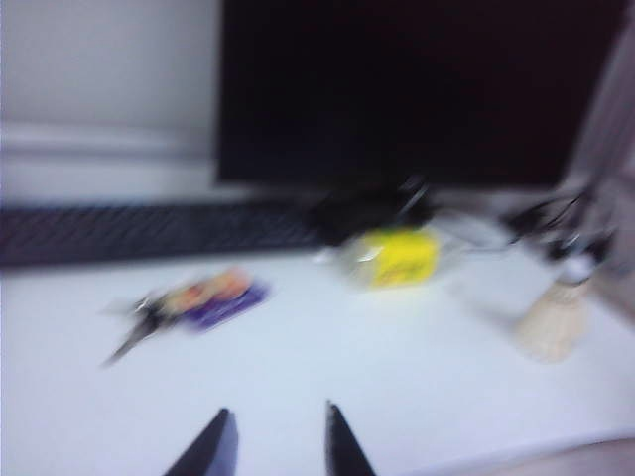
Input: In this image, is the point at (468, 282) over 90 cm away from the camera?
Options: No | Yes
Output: No
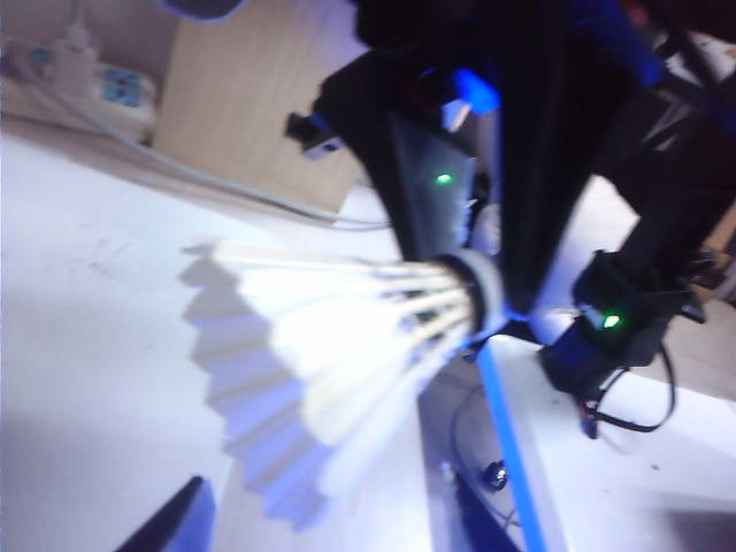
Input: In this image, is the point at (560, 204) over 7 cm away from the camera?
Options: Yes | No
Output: Yes
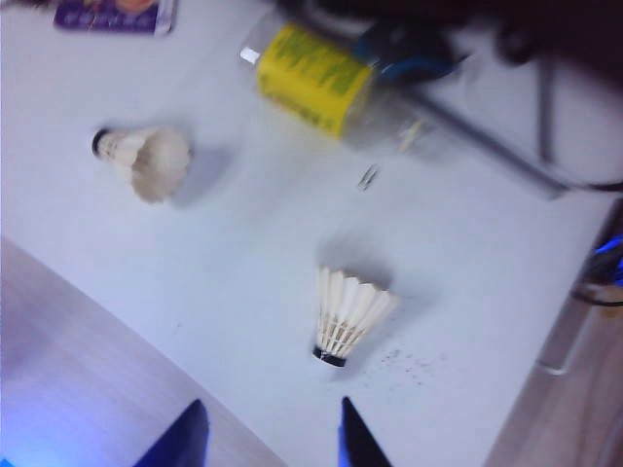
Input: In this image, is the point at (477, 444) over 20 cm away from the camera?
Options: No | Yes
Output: Yes
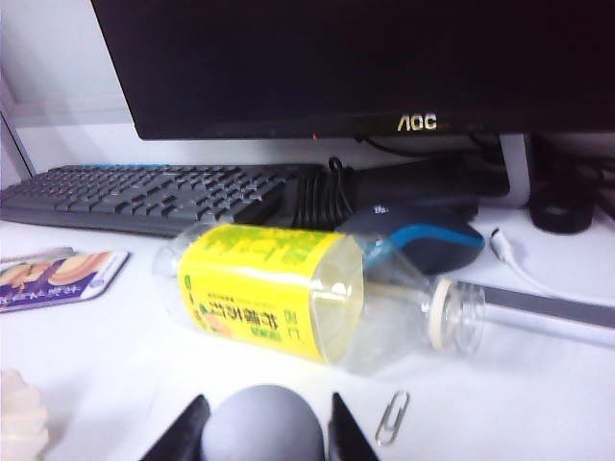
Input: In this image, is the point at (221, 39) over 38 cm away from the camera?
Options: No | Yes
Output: No
